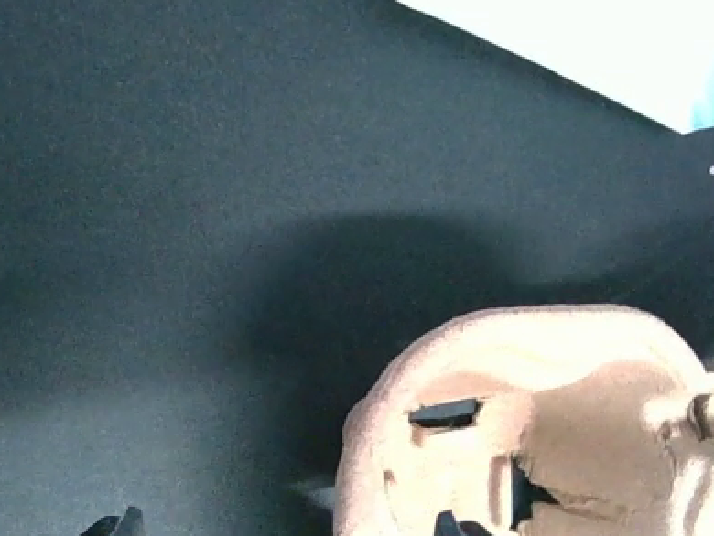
* **the spot at pixel (348, 70) camera range:** 18 cm
* **camera depth of the spot at pixel (218, 28):** 16 cm
* **farther from viewpoint the spot at pixel (661, 253) vs the spot at pixel (669, 452):** The spot at pixel (661, 253)
* **the spot at pixel (15, 460) camera range:** 14 cm
* **distance between the spot at pixel (661, 253) and the spot at pixel (669, 452):** 9 cm
